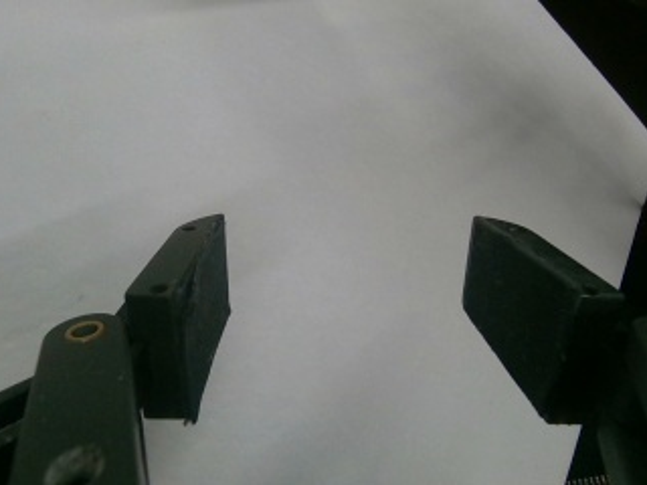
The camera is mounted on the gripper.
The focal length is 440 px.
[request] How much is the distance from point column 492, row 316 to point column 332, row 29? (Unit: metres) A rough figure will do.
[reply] 0.22 m
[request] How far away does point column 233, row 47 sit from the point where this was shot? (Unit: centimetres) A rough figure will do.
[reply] 21 cm
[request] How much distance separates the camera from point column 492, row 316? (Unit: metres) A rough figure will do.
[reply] 0.10 m
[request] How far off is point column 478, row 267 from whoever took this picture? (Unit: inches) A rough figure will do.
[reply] 4 in
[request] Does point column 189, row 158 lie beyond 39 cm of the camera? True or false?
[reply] False
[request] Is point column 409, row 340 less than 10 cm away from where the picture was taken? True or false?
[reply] False
